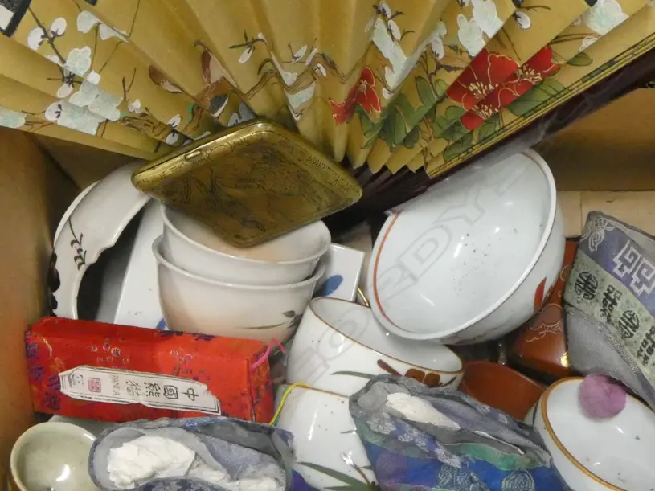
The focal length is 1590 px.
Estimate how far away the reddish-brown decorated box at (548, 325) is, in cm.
85.0
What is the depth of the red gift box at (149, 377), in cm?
79.0
